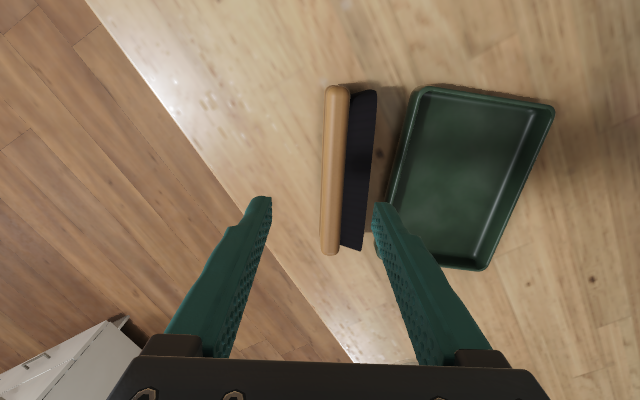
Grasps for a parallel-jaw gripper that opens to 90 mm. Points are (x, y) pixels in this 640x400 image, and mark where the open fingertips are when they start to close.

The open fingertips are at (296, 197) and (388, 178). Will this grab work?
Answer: Yes

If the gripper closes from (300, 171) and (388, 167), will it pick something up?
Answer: Yes

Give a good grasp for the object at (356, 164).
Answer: [[311, 169], [376, 171]]

